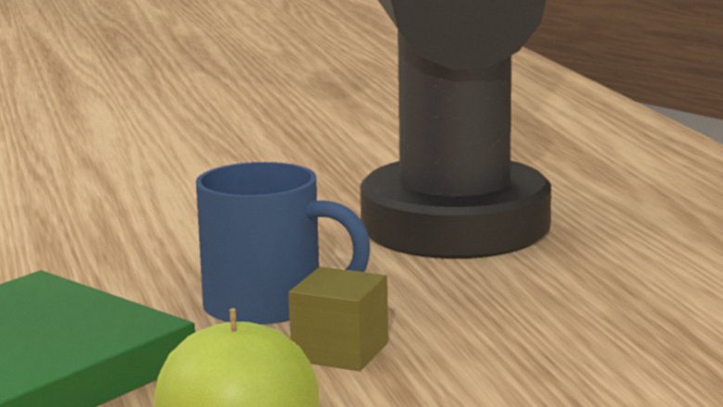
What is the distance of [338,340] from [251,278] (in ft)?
0.266

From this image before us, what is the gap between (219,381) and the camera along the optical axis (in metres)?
0.622

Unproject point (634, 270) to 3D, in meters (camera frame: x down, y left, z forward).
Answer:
(0.042, -0.170, 0.902)

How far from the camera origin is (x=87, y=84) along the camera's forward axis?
1423 mm

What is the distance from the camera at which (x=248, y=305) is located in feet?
2.712

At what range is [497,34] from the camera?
89.2 centimetres

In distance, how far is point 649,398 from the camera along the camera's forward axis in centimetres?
72.9

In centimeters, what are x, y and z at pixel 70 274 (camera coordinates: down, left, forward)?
(4.5, 18.4, 91.5)

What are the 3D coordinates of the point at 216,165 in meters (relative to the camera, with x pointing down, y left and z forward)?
(-0.030, 0.115, 1.144)

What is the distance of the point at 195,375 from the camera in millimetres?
626

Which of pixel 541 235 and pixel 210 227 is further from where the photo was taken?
pixel 541 235

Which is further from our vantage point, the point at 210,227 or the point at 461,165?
the point at 461,165

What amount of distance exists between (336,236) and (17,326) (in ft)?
0.875

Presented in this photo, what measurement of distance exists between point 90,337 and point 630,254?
36.0 cm

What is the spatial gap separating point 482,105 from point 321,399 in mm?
266

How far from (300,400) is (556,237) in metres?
0.370

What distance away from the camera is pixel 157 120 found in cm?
128.2

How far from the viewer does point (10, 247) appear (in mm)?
966

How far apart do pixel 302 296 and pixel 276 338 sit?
0.120 metres

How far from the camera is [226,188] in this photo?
86.8 cm
